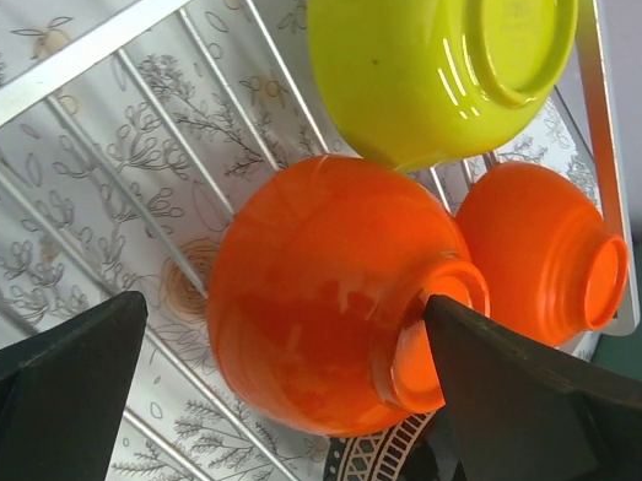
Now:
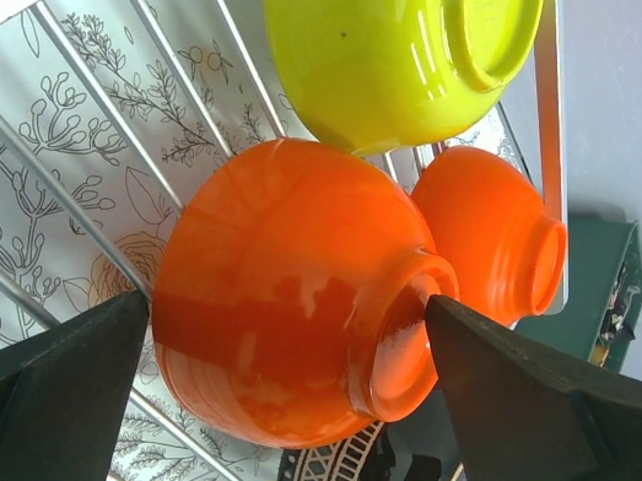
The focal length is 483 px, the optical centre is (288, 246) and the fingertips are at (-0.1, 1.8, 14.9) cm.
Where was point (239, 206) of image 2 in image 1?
[285, 214]
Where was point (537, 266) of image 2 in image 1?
[589, 279]
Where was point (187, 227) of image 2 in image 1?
[237, 232]
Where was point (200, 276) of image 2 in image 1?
[246, 275]
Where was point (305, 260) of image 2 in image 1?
[336, 261]
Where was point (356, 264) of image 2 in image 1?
[382, 265]
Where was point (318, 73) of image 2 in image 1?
[356, 96]
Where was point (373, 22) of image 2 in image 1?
[404, 50]
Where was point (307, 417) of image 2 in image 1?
[344, 407]
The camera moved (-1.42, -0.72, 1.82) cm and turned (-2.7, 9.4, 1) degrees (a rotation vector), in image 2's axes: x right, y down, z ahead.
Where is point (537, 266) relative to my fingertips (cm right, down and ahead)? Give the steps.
Same point in image 1: (589, 279)
Lens distortion: small
Corrected for the turn = (589, 279) rotated by (2.7, -9.4, -1) degrees = (488, 250)
Shift in x = 488 − 537 = -49 px
Pixels from centre = 488 − 288 = 200 px
Depth = (focal length × move right − pixels from centre × move ahead) ÷ shift = (483 × (-1.42) − 200 × 1.82) ÷ (-49) = (-685.86 − 364) ÷ (-49) = -1049.86 ÷ (-49) = 21.4 cm
Right of the camera = (x − centre x) × depth ÷ focal length = (537 − 288) × 21.4 ÷ 483 = 11.0 cm
Down from the camera = (y − centre y) × depth ÷ focal length = (266 − 246) × 21.4 ÷ 483 = 0.9 cm
From the fingertips = (right, down, depth) − fingertips = (11.0, 0.9, 21.4) − (-0.1, 1.8, 14.9) = (11.1, -0.9, 6.5) cm
If I closed now, would that point be between the fingertips? no
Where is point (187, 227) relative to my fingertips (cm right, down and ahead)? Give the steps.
Same point in image 1: (237, 232)
Lens distortion: small
Corrected for the turn = (237, 232) rotated by (2.7, -9.4, -1) degrees = (154, 210)
Shift in x = 154 − 187 = -33 px
Pixels from centre = 154 − 288 = -134 px
Depth = (focal length × move right − pixels from centre × move ahead) ÷ shift = (483 × (-1.42) − (-134) × 1.82) ÷ (-33) = (-685.86 − (-243.88)) ÷ (-33) = -441.98 ÷ (-33) = 13.4 cm
Right of the camera = (x − centre x) × depth ÷ focal length = (187 − 288) × 13.4 ÷ 483 = -2.8 cm
Down from the camera = (y − centre y) × depth ÷ focal length = (227 − 246) × 13.4 ÷ 483 = -0.5 cm
From the fingertips = (right, down, depth) − fingertips = (-2.8, -0.5, 13.4) − (-0.1, 1.8, 14.9) = (-2.7, -2.3, -1.5) cm
If I closed now, would that point be between the fingertips? no
